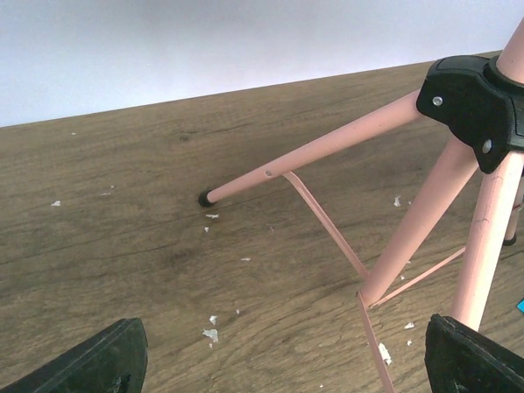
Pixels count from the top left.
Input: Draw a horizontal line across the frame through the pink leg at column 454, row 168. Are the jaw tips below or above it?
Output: below
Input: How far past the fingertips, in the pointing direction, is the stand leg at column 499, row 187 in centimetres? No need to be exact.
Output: 6 centimeters
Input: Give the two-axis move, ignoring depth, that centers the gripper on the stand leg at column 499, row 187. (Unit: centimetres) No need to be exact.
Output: 9 centimeters right, then 2 centimeters up
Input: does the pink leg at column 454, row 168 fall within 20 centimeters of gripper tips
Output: yes
